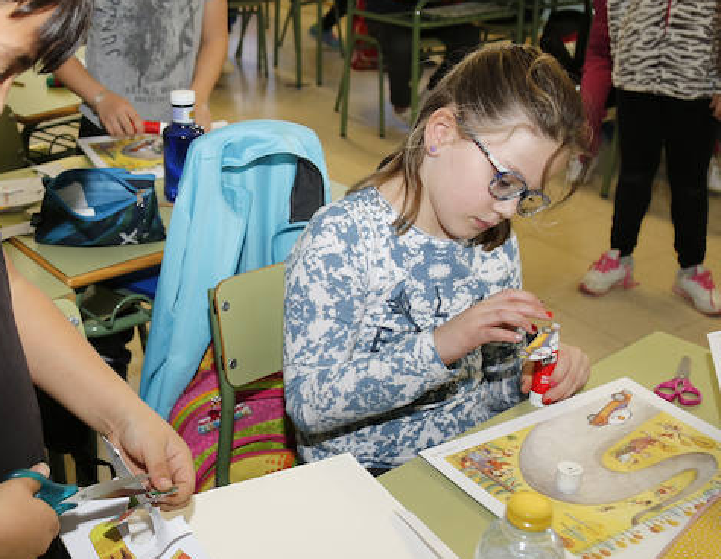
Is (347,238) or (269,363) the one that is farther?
(269,363)

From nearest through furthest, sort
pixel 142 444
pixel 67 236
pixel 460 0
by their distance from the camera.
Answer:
pixel 142 444, pixel 67 236, pixel 460 0

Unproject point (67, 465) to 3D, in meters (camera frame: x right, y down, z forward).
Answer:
(-0.76, 0.48, 2.40)

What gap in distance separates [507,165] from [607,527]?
0.52m

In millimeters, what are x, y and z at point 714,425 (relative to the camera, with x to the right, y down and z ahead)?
(494, 205, 1397)

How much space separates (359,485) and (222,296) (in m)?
0.53

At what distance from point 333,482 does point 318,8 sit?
564 centimetres

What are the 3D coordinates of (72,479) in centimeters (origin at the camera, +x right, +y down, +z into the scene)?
(-71, 49, 228)

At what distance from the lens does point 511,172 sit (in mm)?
1383

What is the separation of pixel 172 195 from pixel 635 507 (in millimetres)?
1343

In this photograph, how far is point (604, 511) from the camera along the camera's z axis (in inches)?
46.8

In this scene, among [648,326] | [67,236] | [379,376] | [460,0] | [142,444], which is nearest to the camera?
[142,444]

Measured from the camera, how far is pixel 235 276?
1.62m

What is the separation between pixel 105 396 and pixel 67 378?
5 centimetres

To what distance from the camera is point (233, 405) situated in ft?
5.53

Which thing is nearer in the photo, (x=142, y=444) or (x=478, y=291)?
(x=142, y=444)

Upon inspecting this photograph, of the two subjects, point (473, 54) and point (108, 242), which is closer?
point (473, 54)

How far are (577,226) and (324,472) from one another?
3.10 metres

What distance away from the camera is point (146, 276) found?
2180mm

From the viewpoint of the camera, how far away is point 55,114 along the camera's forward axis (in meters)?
2.86

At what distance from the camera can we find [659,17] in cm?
300

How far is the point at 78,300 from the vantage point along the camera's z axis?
210cm

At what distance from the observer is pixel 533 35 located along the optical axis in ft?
18.1
